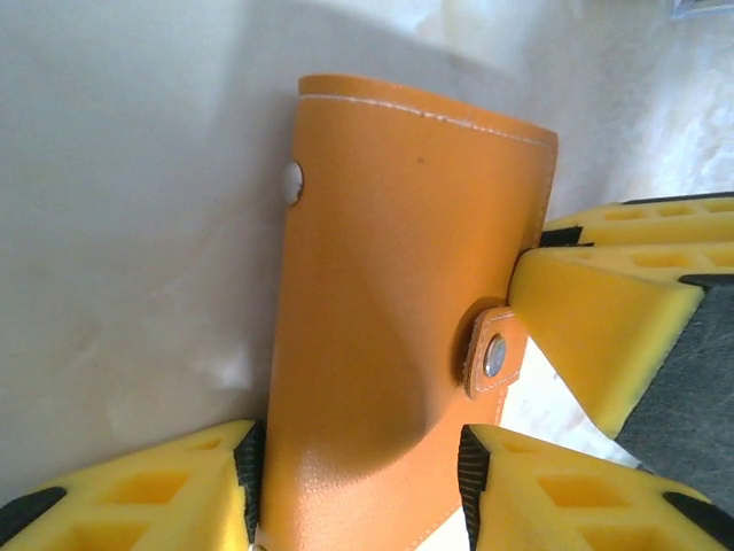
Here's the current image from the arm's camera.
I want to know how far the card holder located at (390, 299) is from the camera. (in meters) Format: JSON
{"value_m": 0.079}

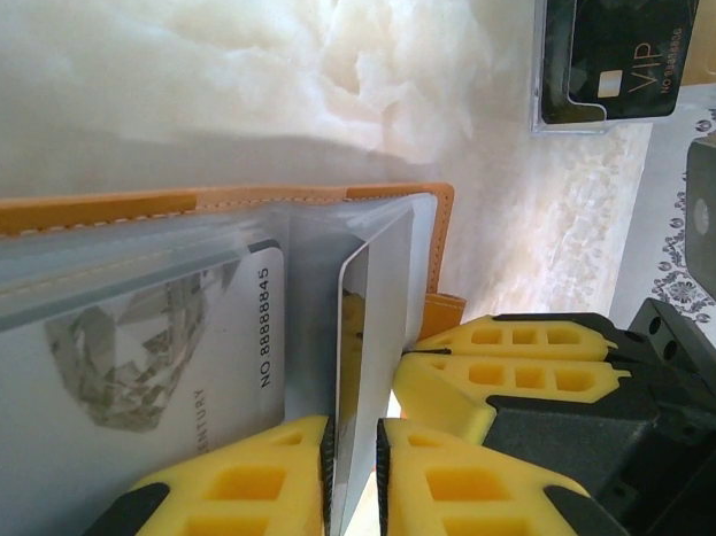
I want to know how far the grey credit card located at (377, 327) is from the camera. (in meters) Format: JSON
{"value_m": 0.114}

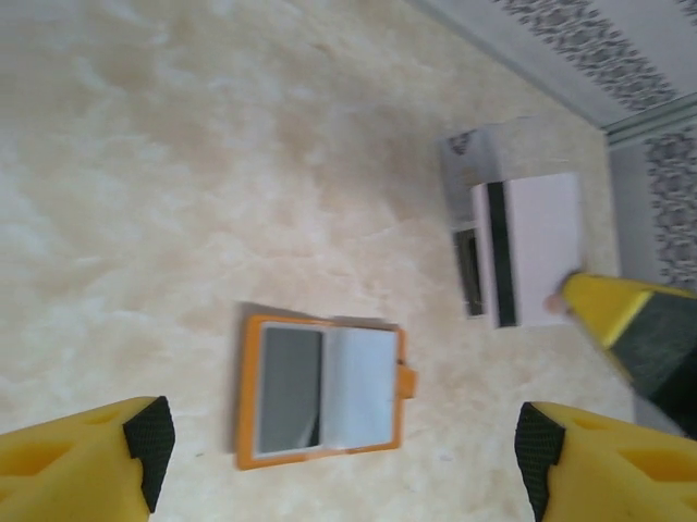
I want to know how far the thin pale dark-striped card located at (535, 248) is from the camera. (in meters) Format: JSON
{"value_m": 0.244}

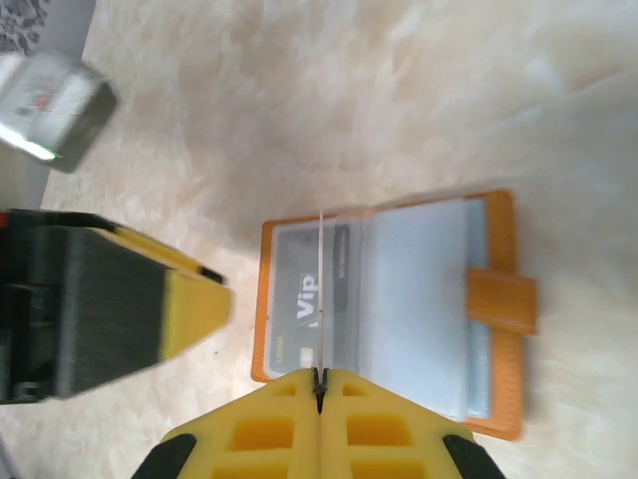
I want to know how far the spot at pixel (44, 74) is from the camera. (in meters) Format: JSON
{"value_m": 0.148}

